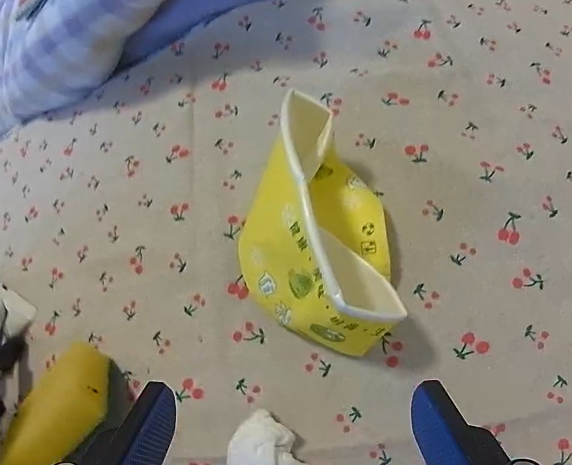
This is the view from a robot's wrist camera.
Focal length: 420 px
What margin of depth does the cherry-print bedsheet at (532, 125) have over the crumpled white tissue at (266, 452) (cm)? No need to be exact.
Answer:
5 cm
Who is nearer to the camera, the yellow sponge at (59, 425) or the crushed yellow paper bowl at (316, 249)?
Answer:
The crushed yellow paper bowl
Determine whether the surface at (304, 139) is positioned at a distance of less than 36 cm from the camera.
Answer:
Yes
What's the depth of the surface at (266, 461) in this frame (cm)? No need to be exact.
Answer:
17 cm
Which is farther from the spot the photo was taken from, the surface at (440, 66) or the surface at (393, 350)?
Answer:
The surface at (440, 66)
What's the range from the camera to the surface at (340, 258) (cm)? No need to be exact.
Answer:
17 cm
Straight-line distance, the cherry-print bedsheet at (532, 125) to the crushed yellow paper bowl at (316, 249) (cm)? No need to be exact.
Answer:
17 cm
